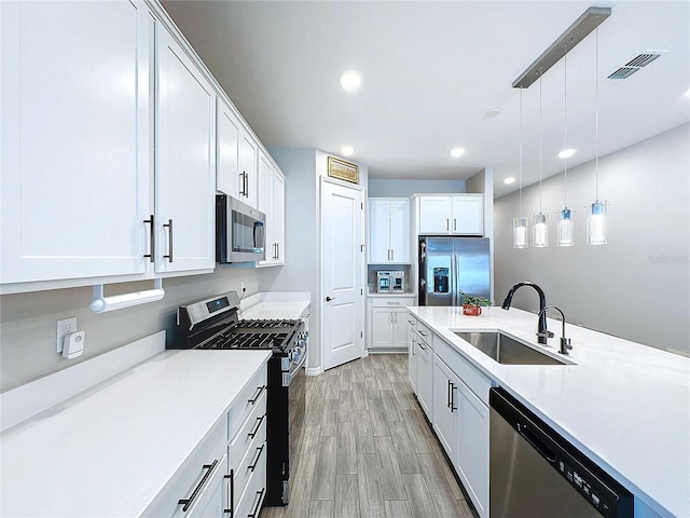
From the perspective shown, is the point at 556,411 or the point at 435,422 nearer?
the point at 556,411

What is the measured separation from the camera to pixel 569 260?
4.82 m

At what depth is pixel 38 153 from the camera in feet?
2.37

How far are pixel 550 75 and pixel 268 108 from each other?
7.46 feet

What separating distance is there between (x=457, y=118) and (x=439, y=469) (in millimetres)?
2960

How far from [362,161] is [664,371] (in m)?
3.73

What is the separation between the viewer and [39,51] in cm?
73

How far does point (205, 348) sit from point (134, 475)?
1110mm

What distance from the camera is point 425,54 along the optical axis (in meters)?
2.05

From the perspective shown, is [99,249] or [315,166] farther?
[315,166]

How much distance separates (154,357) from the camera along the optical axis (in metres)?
1.62

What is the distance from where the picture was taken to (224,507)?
114cm

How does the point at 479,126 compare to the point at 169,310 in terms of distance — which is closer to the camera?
the point at 169,310

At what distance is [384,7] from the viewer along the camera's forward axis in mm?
1675

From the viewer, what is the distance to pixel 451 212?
479cm

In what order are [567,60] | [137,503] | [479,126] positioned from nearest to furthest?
[137,503] < [567,60] < [479,126]

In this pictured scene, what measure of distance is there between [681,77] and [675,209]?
1539 millimetres

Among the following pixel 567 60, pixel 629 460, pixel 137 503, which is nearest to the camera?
pixel 137 503

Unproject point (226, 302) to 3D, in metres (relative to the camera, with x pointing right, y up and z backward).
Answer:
(-0.90, -0.33, -2.39)

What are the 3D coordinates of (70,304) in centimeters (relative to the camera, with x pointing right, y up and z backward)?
(-100, -17, -114)

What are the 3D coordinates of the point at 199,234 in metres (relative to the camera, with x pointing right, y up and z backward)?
(-0.72, 0.12, -1.57)

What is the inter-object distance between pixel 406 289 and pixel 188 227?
4240 millimetres

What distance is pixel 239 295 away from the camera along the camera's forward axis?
3.13 m
